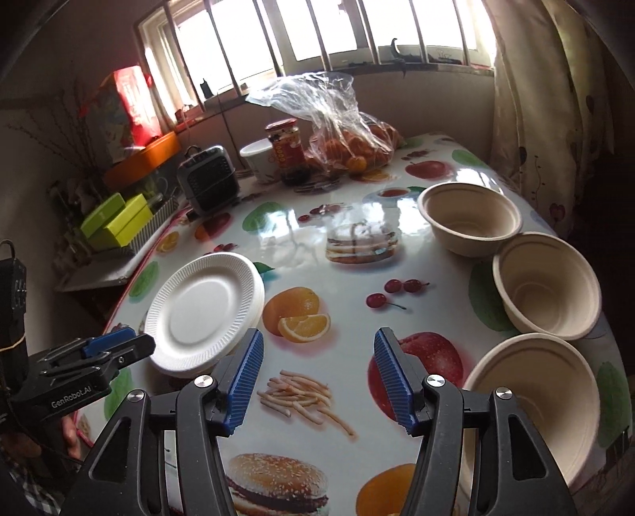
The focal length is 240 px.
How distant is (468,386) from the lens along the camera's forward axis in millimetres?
116

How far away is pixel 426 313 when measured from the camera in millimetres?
217

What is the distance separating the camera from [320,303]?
258 millimetres

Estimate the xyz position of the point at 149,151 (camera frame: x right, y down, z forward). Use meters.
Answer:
(-0.496, -0.351, 0.533)

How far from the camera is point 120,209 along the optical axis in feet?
1.597

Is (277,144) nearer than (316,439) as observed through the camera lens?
No

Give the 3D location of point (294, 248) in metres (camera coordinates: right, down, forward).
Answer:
(-0.031, -0.029, 0.335)

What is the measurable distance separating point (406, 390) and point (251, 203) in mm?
472

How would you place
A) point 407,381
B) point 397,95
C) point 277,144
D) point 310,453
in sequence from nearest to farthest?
point 407,381 < point 310,453 < point 277,144 < point 397,95

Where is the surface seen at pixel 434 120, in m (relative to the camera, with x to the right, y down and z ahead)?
(0.342, -0.433, 0.552)

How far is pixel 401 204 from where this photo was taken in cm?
35.2

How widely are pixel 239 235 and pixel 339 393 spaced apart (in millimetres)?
305

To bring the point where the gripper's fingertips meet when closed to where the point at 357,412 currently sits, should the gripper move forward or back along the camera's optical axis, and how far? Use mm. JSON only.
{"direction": "forward", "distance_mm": 40}

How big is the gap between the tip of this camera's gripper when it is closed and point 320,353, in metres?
0.097

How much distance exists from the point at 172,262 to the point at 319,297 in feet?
1.011

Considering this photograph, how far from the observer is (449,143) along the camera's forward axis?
46.9 cm

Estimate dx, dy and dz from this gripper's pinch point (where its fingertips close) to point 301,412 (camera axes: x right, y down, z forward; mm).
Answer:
(-15, 83, 51)

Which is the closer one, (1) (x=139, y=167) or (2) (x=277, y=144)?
(2) (x=277, y=144)

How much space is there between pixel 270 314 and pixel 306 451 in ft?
0.494

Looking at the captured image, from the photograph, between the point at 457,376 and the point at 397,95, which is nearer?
the point at 457,376

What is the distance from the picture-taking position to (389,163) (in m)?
0.476

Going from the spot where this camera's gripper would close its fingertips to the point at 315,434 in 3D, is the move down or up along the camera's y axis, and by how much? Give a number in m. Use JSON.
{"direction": "down", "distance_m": 0.095}

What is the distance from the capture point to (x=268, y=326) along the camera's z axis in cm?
25.3

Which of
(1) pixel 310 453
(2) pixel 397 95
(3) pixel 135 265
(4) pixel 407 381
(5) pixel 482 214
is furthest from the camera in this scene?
(2) pixel 397 95

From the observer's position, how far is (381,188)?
40.0cm

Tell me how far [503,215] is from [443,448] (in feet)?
0.961

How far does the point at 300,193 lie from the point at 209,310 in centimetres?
28.7
